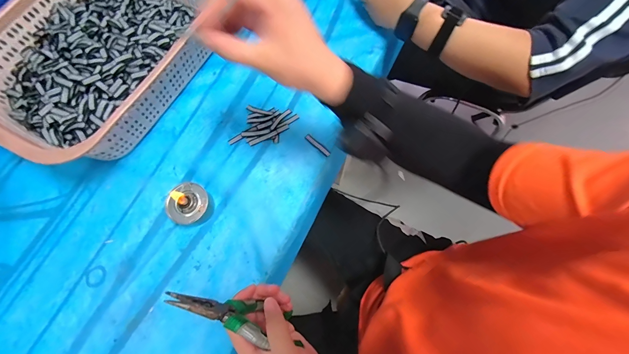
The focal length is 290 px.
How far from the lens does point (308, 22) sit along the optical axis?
277 mm

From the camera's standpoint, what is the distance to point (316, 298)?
1119mm

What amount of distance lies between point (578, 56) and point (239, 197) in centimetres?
52.9

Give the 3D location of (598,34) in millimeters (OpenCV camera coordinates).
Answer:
(391, -195, 401)

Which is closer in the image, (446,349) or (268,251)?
(446,349)

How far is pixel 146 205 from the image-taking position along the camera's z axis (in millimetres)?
456

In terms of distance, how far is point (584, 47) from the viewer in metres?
0.41

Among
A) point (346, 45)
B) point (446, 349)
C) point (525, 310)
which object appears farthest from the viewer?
point (346, 45)

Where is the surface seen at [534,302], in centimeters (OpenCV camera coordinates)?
(18.9, 10.7, 24.9)

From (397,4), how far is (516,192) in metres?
0.35

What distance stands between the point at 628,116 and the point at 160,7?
191.2 cm

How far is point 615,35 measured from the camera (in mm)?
398

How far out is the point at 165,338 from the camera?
395 millimetres

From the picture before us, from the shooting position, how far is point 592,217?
237 millimetres

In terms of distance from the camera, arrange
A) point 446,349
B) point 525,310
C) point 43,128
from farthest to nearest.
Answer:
1. point 43,128
2. point 446,349
3. point 525,310

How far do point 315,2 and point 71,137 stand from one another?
0.47 m

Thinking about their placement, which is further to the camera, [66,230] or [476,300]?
[66,230]

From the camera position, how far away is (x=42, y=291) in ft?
1.40

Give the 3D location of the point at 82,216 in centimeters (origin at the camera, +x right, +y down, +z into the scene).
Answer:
(-36.1, 6.2, 45.3)

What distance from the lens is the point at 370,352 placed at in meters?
0.41

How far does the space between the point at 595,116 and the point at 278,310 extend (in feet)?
6.01

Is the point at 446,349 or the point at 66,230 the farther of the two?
the point at 66,230

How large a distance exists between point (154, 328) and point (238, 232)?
16.8 cm
